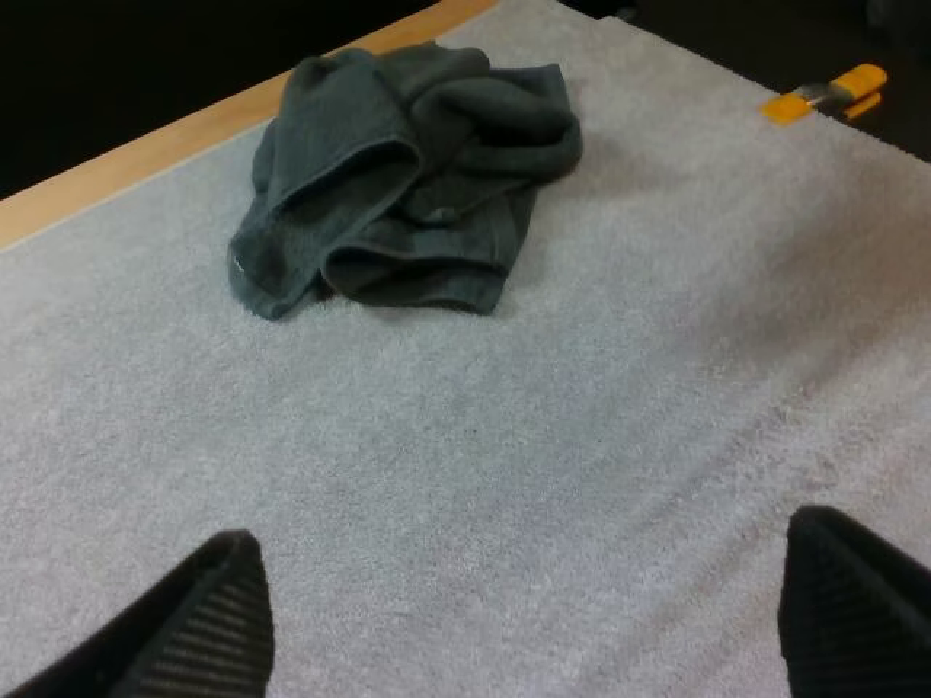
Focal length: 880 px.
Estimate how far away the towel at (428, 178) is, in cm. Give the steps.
Actual span ≈ 21.6 cm
Edge pixels: (253, 184), (566, 174)
Apparent span = √((566 - 253)² + (184 - 174)²) = 313 px
Distance from the camera = focal length × actual span / apparent span = 880 × 21.6 / 313 = 60.7 cm
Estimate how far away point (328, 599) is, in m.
0.42
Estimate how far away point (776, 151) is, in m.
0.65
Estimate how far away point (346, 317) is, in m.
0.54
